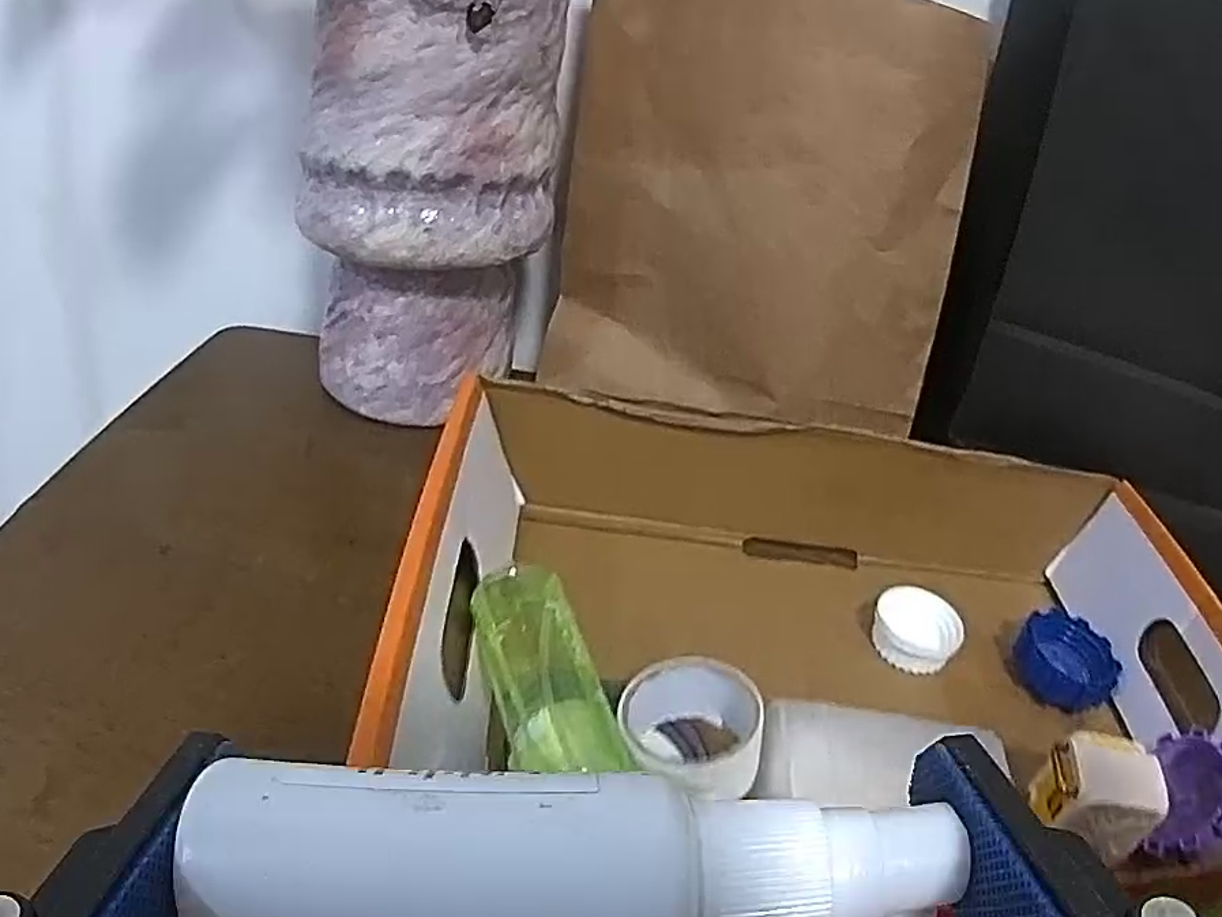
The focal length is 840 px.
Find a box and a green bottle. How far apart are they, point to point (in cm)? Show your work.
Box: at (747, 542), depth ≈ 38.3 cm
Green bottle: at (542, 679), depth ≈ 25.0 cm
Difference across the image ≈ 9.5 cm
Depth difference = 38.3 - 25.0 = 13.3 cm
Straight-line distance = √(difference across the image² + depth difference²) = √(9.5² + 13.3²) = 16.3 cm
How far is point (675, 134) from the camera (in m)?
0.38
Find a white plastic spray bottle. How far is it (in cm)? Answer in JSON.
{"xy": [572, 894], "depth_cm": 8.0}
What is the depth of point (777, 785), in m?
0.22
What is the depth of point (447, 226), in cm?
35.7
